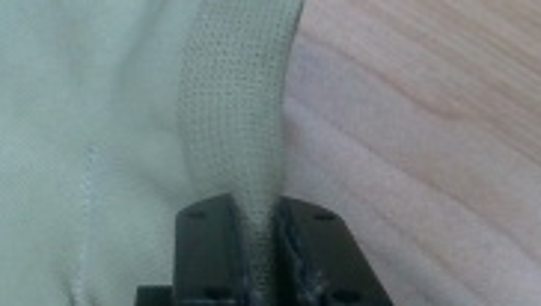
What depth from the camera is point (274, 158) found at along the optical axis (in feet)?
0.349

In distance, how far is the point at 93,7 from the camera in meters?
0.145

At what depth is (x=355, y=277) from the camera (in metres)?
0.081

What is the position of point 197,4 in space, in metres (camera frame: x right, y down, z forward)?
(-0.014, -0.027, 0.120)

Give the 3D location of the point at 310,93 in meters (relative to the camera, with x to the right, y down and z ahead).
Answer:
(0.008, -0.013, 0.148)

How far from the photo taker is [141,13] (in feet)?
0.464

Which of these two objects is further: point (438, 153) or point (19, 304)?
point (438, 153)

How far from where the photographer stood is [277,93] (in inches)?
4.38

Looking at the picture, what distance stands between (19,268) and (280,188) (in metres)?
0.053

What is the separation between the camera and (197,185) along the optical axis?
110mm

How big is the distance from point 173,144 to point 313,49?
49 millimetres

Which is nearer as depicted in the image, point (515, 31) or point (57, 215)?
point (57, 215)

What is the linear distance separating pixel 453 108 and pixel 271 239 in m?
0.066

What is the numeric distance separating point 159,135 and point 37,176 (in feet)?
0.091

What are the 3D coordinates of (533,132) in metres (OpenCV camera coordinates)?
(0.055, -0.004, 0.147)

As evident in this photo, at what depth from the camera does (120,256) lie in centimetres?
11.8

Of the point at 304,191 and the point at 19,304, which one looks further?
the point at 304,191

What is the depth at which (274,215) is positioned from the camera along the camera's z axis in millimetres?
101

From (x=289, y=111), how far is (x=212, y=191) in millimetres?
44

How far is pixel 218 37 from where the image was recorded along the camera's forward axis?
4.54 inches
